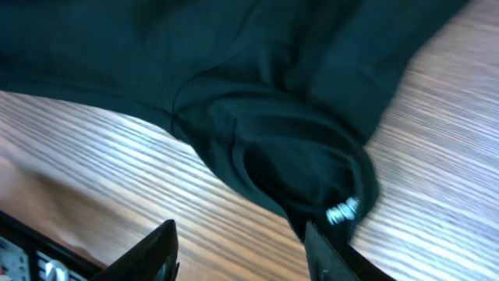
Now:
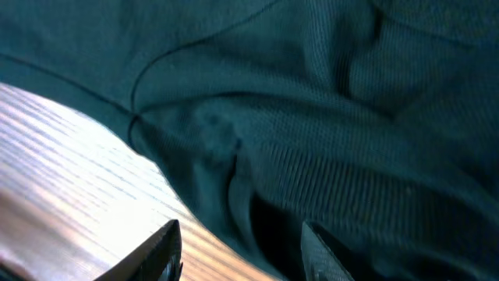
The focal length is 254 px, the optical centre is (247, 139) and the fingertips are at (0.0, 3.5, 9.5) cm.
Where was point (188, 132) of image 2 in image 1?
[206, 120]
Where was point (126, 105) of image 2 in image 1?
[169, 110]
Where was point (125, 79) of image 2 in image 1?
[168, 94]
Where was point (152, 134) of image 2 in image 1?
[185, 125]
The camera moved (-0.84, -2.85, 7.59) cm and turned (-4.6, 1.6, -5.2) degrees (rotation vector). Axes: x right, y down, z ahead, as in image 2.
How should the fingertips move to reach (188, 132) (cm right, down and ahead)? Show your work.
In image 1: (206, 120)
Lens distortion: small
Corrected for the turn = (206, 120) rotated by (4.6, -1.6, 5.2) degrees = (201, 95)
Disparity in y = 95 - 132 = -37 px
Pixels from centre = 95 - 139 = -44 px
Depth = (focal length * move down - pixels from centre * move ahead) / disparity = (254 * (-2.85) - (-44) * 7.59) / (-37) = (-723.9 - (-333.96)) / (-37) = -389.94 / (-37) = 10.5 cm
Right of the camera = (x - centre x) * depth / focal length = (188 - 247) * 10.5 / 254 = -2.4 cm
Down from the camera = (y - centre y) * depth / focal length = (132 - 139) * 10.5 / 254 = -0.3 cm
From the fingertips = (right, down, depth) - fingertips = (-2.4, -0.3, 10.5) - (0.0, 3.5, 9.5) = (-2.4, -3.8, 1.0) cm
Would closing now pinch that exact spot? no
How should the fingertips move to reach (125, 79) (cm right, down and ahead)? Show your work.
In image 1: (168, 94)
Lens distortion: small
Corrected for the turn = (168, 94) rotated by (4.6, -1.6, 5.2) degrees = (164, 65)
Disparity in x = 164 - 125 = 39 px
Pixels from centre = 164 - 247 = -83 px
Depth = (focal length * move right - pixels from centre * move ahead) / disparity = (254 * (-0.84) - (-83) * 7.59) / 39 = (-213.36 - (-629.97)) / 39 = 416.61 / 39 = 10.7 cm
Right of the camera = (x - centre x) * depth / focal length = (125 - 247) * 10.7 / 254 = -5.1 cm
Down from the camera = (y - centre y) * depth / focal length = (79 - 139) * 10.7 / 254 = -2.5 cm
From the fingertips = (right, down, depth) - fingertips = (-5.1, -2.5, 10.7) - (0.0, 3.5, 9.5) = (-5.1, -6.0, 1.2) cm
Would closing now pinch that exact spot? no
